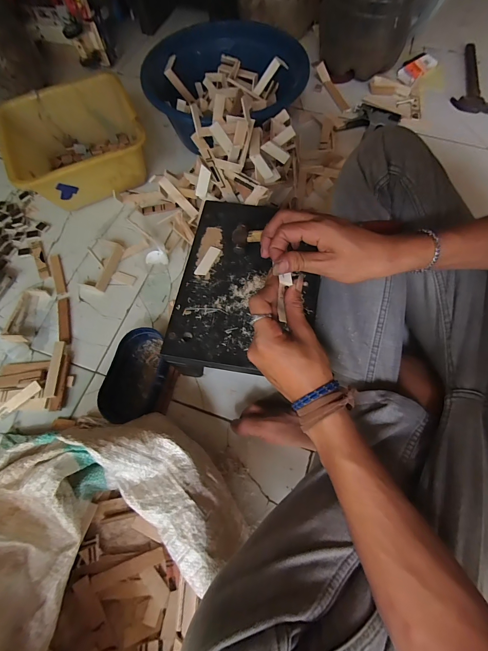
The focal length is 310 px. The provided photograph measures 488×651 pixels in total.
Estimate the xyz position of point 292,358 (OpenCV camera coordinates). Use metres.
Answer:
(0.049, 0.032, 0.298)

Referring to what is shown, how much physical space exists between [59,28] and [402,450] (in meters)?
1.19

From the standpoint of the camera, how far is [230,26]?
0.67 m

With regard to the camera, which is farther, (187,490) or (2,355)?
(2,355)

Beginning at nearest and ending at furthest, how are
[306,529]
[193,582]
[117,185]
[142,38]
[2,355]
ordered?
[306,529], [193,582], [2,355], [117,185], [142,38]

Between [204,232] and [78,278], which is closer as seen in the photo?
[204,232]

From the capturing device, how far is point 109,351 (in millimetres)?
573

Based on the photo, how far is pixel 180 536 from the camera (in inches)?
13.84

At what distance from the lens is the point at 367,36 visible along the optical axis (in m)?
0.68

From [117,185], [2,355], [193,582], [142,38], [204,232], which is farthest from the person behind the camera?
[142,38]

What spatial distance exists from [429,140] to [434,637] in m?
0.90

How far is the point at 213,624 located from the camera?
0.761 feet

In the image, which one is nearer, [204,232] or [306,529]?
[306,529]

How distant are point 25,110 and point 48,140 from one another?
6.2 centimetres

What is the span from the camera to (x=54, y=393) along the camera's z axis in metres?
0.54

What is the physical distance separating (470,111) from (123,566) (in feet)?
3.92

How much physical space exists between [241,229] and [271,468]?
377mm

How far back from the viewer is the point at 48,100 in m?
0.66

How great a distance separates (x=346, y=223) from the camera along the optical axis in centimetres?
30.2

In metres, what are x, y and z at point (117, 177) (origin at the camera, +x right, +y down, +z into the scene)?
(-0.262, -0.311, 0.642)

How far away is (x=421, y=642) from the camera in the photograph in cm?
20.5

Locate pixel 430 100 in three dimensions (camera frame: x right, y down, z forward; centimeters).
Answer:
(49.1, -59.3, 75.7)

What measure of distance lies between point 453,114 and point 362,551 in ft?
3.20
